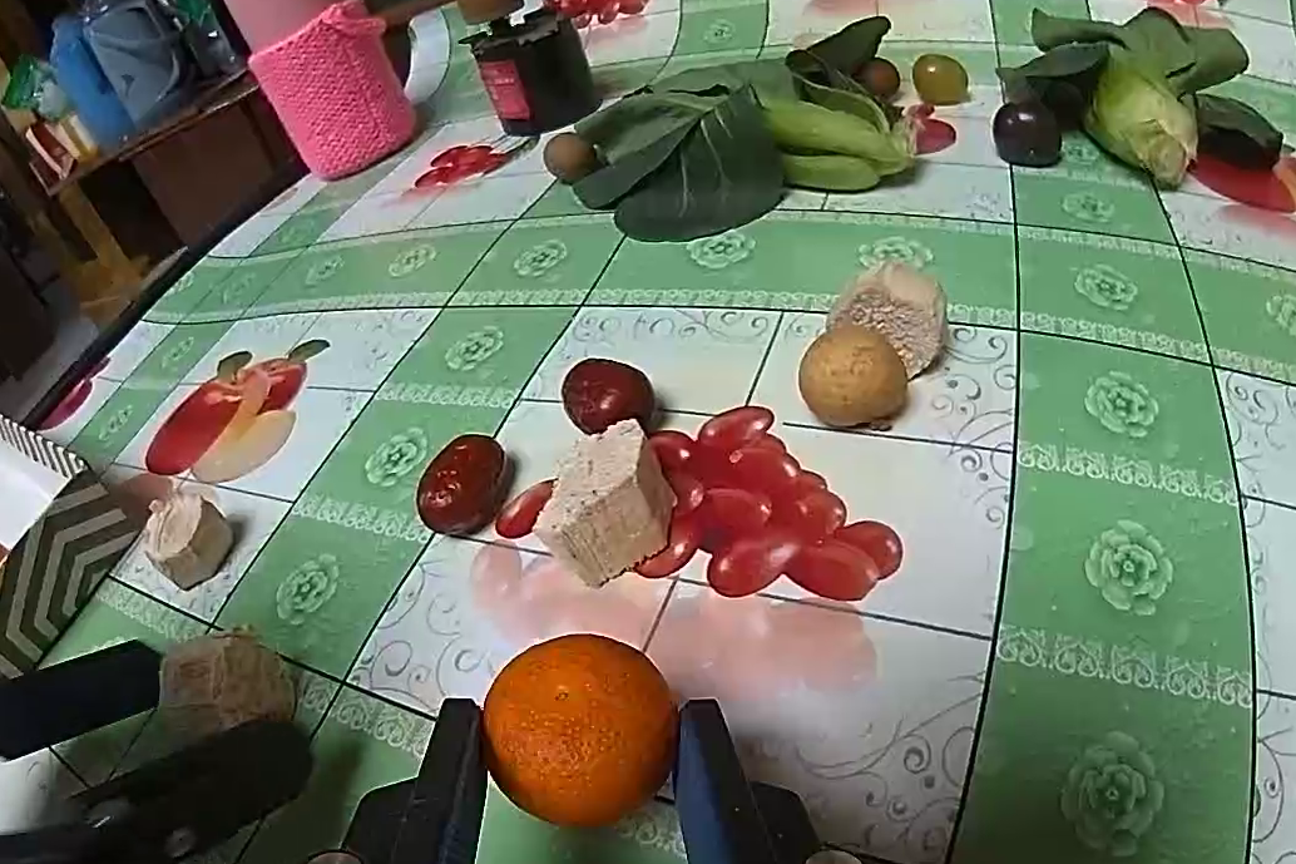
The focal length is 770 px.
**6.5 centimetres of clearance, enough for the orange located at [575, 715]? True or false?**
true

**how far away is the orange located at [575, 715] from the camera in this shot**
11 centimetres

